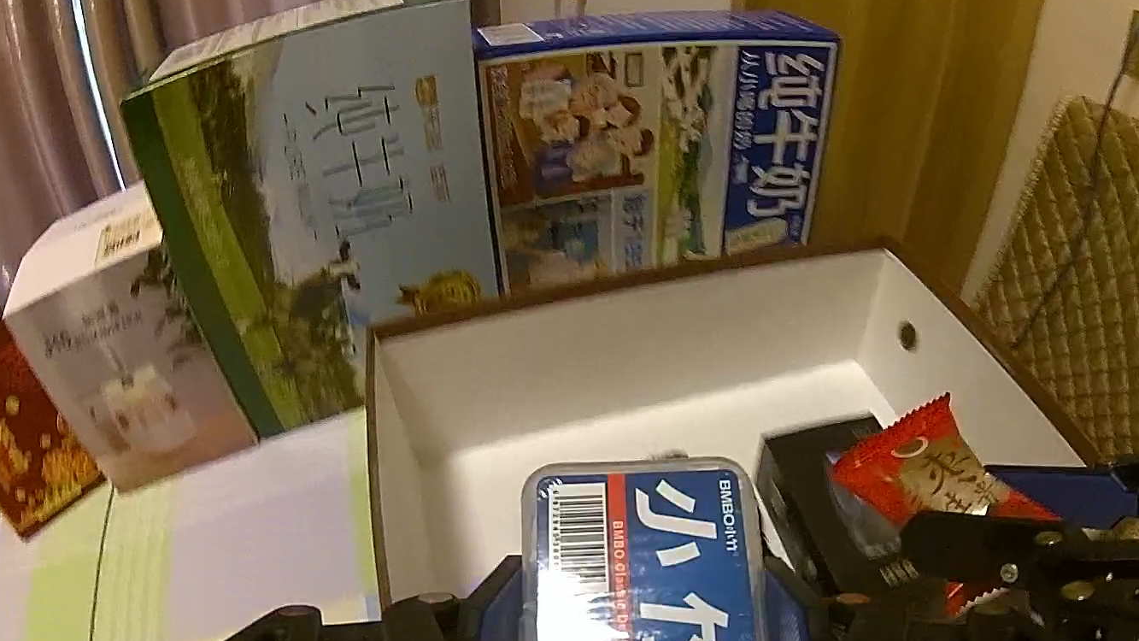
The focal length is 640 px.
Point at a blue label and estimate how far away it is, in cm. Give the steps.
Location: (645, 584)
Opposite edges: (538, 613), (753, 604)
Size in pixels = √((753 − 538)² + (613 − 604)²) = 215 px
True size ≈ 4.6 cm
Depth = focal length × true size / size in pixels = 640 × 4.6 / 215 = 13.7 cm
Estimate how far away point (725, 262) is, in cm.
37.5
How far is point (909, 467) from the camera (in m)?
0.18
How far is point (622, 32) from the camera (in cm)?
37.3
